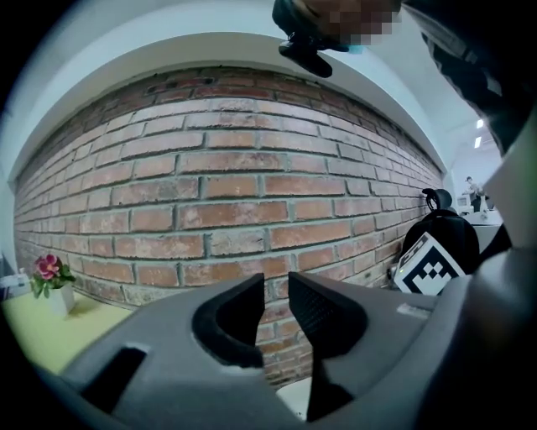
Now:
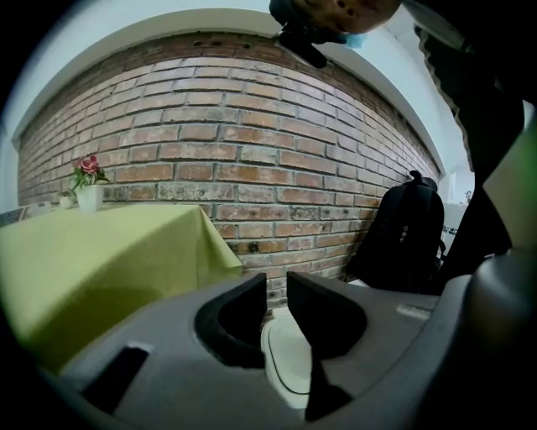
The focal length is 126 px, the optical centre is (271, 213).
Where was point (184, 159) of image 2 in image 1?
[141, 259]
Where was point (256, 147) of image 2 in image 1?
[232, 232]
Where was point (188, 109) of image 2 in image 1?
[136, 186]
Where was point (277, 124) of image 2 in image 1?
[259, 188]
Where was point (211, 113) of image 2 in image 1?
[163, 189]
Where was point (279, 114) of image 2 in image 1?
[261, 171]
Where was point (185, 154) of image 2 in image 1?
[141, 252]
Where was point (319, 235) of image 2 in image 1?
hidden
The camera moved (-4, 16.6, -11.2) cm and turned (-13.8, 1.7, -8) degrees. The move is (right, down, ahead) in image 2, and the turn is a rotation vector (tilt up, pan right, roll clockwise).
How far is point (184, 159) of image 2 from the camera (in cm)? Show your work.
Match in image 1: (141, 259)
Lens distortion: too large to triangulate
Estimated depth ≈ 30.4 cm
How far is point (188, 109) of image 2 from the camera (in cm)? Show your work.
Match in image 1: (136, 186)
Lens distortion: too large to triangulate
Estimated depth ≈ 27.4 cm
